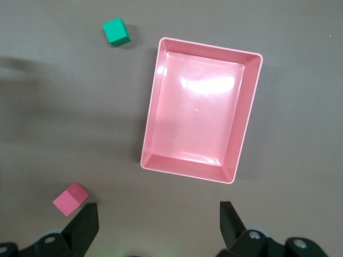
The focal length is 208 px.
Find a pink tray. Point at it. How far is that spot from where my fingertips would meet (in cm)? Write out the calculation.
Where the fingertips would meet: pixel (159, 204), depth ≈ 16.4 cm
Pink tray: pixel (243, 129), depth ≈ 50.8 cm
Ahead = object depth - fingertip depth = 50.8 - 16.4 = 34.4 cm
Right of the fingertips ≈ 18.5 cm
Down from the fingertips ≈ -6.0 cm
Distance = sqrt(ahead^2 + right^2 + down^2) = sqrt(34.4^2 + 18.5^2 + (-6.0)^2) = 39.5 cm
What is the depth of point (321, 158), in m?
0.601
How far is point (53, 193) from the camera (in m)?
0.661
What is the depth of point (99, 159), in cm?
63.4
